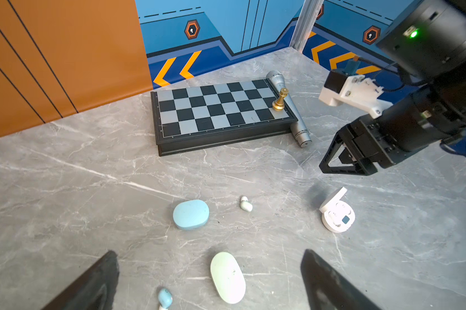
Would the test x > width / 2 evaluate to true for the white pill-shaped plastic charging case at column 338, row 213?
yes
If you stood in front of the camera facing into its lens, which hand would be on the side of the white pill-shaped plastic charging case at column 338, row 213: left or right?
left
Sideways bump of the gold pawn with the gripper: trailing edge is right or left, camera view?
left
